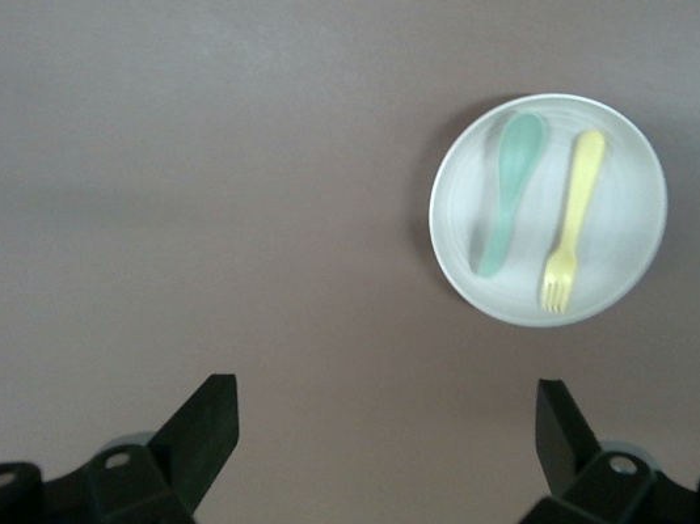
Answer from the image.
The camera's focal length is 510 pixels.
the fork at (573,218) separation from fingertips ... 316mm
forward reach from fingertips to the plate at (624,177) ... 281mm
the spoon at (506,193) distance from lens ... 432mm
planar end effector move to the plate at (624,177) ... 187mm right and 71mm up
gripper-frame vertical shift to the spoon at (506,193) ... 57mm up
